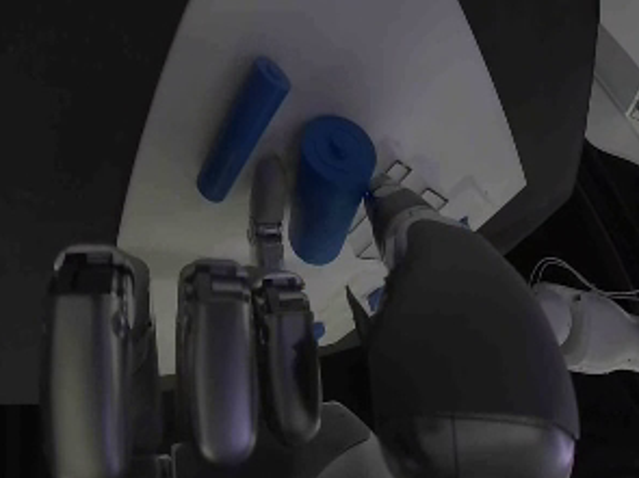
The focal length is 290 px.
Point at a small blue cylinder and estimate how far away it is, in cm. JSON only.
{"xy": [267, 85], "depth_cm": 8.9}
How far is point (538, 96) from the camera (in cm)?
18.6
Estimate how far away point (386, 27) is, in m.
0.10
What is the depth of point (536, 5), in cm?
12.0
